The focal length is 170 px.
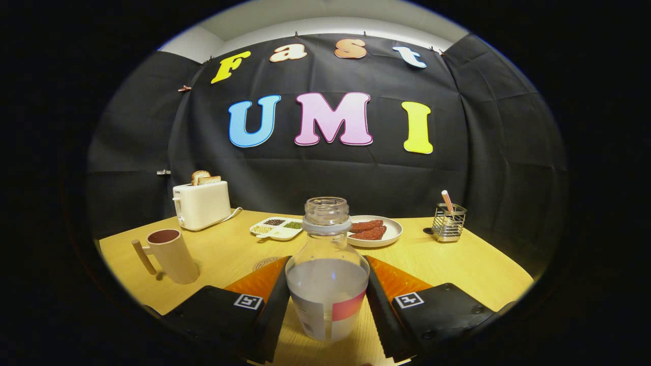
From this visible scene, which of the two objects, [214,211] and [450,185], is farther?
[450,185]

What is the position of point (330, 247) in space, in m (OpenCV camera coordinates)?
(0.001, 0.043, 0.102)

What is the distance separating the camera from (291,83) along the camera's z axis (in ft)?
2.195

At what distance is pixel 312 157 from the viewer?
713 mm

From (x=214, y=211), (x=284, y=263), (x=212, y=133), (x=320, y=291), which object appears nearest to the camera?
(x=320, y=291)

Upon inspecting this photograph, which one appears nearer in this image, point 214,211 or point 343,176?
point 214,211

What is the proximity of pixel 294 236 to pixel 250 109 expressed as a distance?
0.751m

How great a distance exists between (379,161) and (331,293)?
2.222 feet

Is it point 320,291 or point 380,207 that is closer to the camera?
point 320,291

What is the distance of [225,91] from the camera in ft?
2.297

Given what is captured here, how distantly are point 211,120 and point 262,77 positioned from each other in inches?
16.49

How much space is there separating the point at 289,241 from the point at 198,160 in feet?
2.865

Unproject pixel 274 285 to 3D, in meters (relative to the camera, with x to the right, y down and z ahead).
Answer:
(-0.037, 0.074, 0.089)

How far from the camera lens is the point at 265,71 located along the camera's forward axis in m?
0.665

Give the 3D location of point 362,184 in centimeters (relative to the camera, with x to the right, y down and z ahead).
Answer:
(14.1, -2.3, 71.1)

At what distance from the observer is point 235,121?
719mm

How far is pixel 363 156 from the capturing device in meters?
0.694

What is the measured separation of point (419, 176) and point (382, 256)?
51.5 centimetres

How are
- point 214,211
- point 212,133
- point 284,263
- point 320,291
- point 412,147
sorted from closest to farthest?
point 320,291 → point 284,263 → point 214,211 → point 412,147 → point 212,133

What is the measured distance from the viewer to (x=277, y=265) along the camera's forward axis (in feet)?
0.401

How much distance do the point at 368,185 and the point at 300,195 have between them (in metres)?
0.307

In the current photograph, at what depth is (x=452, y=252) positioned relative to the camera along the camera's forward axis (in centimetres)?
29.3

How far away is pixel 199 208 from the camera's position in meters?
0.413
